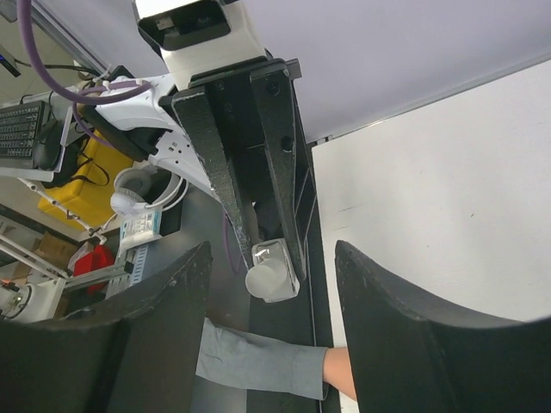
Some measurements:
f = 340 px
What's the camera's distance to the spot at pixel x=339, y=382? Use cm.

50.1

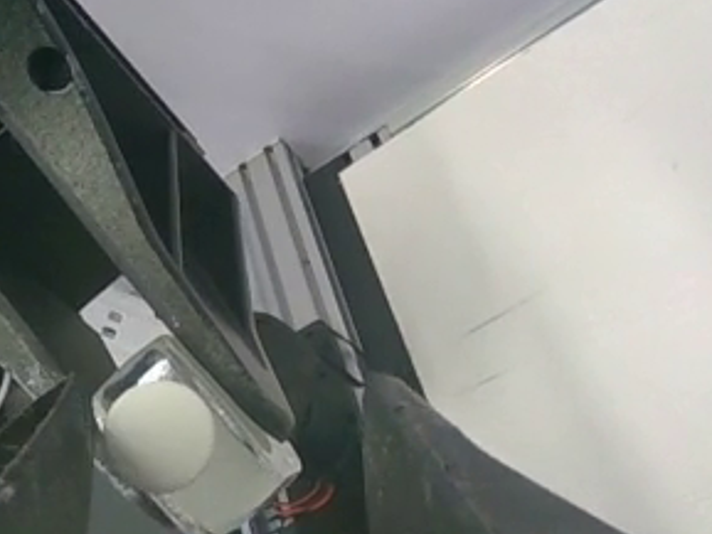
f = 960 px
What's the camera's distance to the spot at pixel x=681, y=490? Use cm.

56.4

